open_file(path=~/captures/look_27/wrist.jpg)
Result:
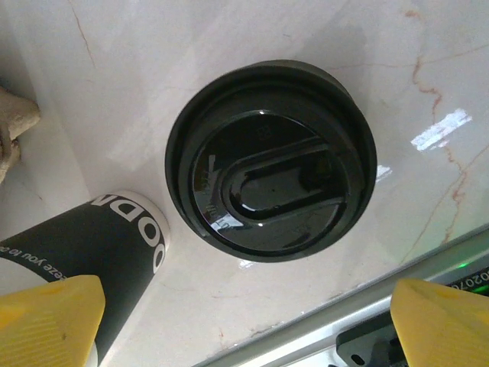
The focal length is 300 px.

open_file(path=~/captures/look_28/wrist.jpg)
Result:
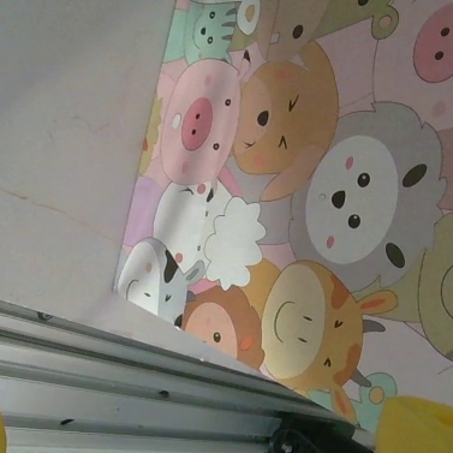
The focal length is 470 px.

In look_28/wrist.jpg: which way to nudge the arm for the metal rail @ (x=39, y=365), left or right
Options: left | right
left
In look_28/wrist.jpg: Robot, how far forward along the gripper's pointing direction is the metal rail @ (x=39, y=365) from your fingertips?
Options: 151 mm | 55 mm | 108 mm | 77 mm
151 mm
